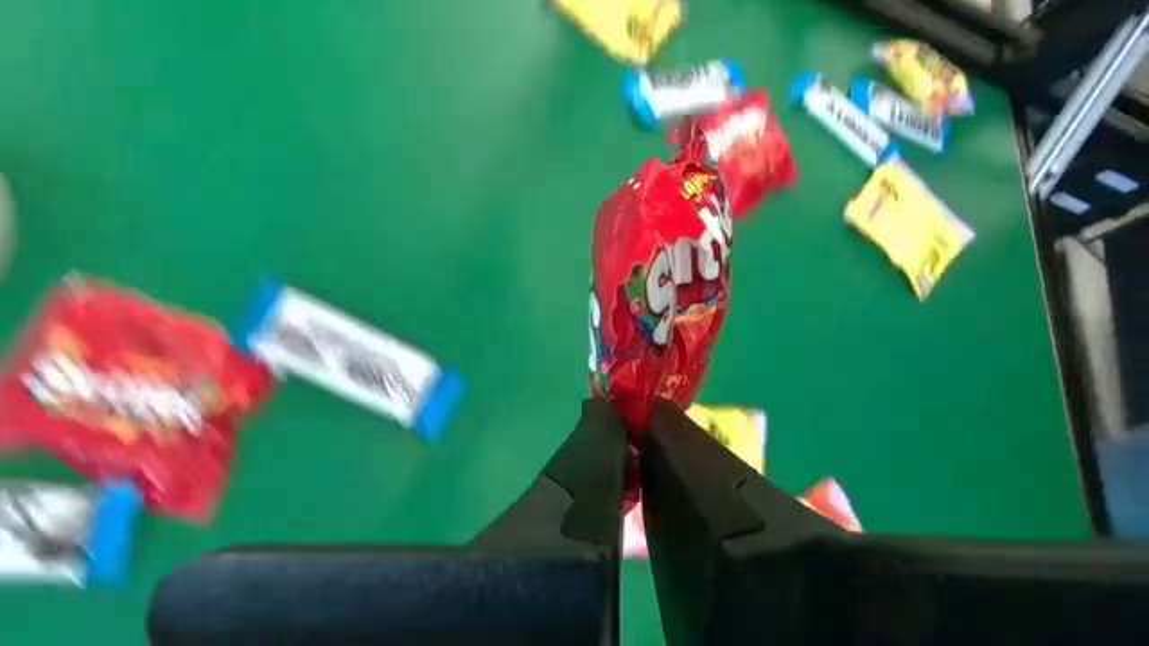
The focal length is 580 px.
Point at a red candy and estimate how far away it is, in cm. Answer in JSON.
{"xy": [130, 386], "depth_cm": 21.8}
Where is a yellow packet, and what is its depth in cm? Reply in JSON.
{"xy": [894, 212], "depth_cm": 40.1}
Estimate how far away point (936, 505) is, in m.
0.340
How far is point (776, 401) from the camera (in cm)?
32.5
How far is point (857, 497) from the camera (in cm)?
32.2
